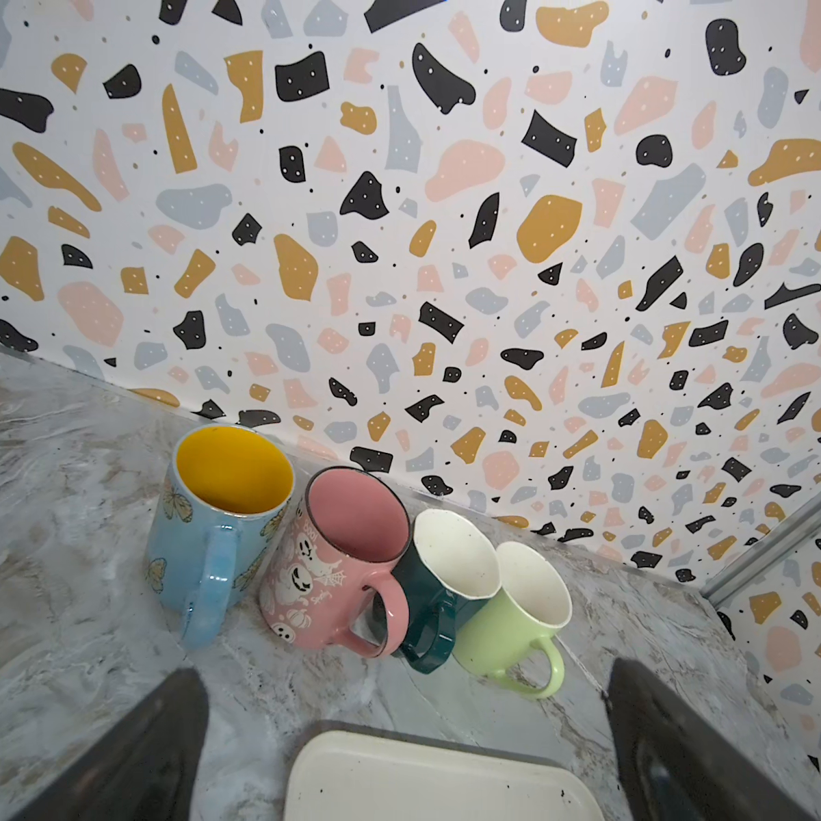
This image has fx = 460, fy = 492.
**If I want to set a napkin beside the pink mug at pixel x=323, y=603 on the side away from the pale green mug at pixel x=520, y=620, which side of the pink mug at pixel x=323, y=603 is that in the image, left or right?**
left

**If this photo were rotated 180 degrees, which side of the pale green mug at pixel x=520, y=620 would the pink mug at pixel x=323, y=603 be on: left or right?**
right

**On a round trip from its current spot to the handle at pixel x=209, y=596 and back, does the gripper's outbound leg head left in the camera view?**
yes

**From the camera's view, which side of the gripper, left or right, is opposite the side the blue mug at pixel x=228, y=488 is on?**
right

**Suppose the handle at pixel x=209, y=596 was the goal and the gripper had been traveling to the left as the camera sees it. Has it overshot or stopped short?**
stopped short

